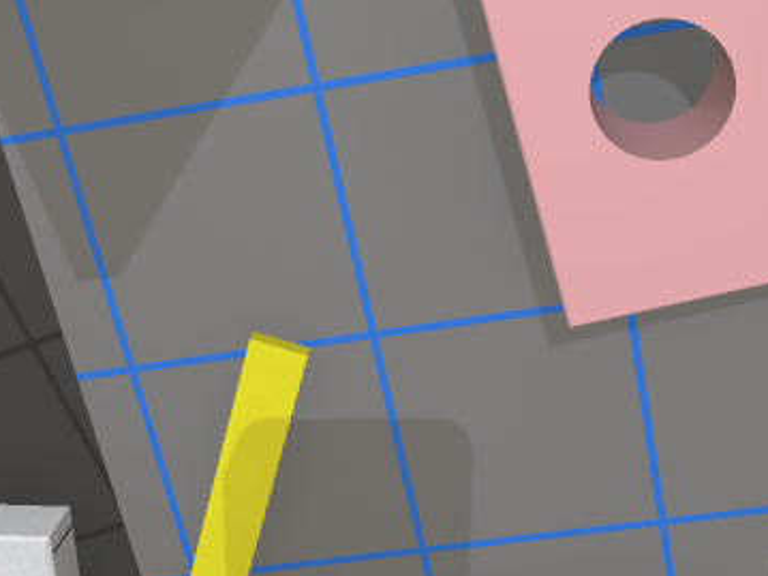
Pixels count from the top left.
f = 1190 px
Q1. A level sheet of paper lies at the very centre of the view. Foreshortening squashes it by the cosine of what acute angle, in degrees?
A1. 24

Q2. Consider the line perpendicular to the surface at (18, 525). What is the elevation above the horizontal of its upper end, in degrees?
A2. 1

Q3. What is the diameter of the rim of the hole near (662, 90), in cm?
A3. 2.3

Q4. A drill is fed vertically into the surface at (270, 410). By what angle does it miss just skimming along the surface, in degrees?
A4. 90

